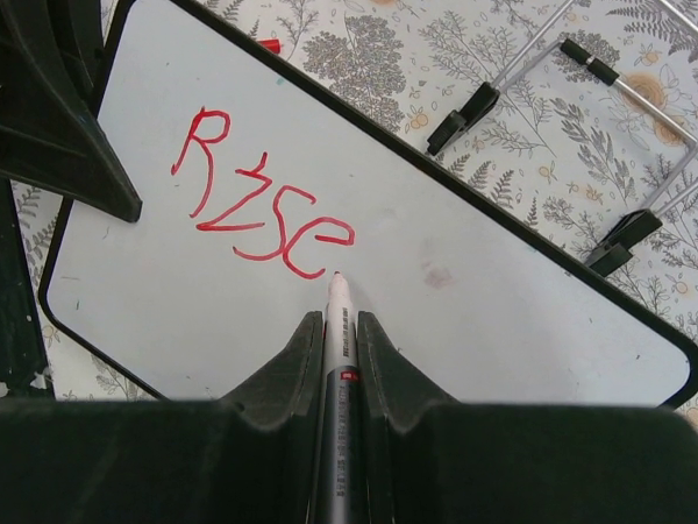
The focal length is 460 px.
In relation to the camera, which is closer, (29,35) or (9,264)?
(29,35)

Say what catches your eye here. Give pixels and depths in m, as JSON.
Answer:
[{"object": "whiteboard", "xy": [463, 330], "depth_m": 0.202}, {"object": "red marker", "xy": [337, 365], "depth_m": 0.115}]

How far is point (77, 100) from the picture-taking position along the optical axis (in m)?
0.21

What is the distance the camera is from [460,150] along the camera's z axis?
373mm

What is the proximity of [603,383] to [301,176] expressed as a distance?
6.20 inches

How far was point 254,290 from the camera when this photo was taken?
226 millimetres

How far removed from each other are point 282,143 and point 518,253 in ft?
0.36

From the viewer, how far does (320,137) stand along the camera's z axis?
194 millimetres

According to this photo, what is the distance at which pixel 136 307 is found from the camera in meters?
0.25

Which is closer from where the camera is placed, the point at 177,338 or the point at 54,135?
the point at 54,135

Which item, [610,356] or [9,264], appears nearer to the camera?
[610,356]

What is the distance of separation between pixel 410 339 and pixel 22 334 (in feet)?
0.92

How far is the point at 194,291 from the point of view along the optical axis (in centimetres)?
23.7

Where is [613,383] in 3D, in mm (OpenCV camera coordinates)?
(112, 52, 193)

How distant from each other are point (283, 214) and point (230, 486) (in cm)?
17.2

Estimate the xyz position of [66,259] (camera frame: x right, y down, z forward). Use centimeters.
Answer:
(-15.8, -0.2, 25.4)

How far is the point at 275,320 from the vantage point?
0.748 ft

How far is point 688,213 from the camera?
1.194 feet
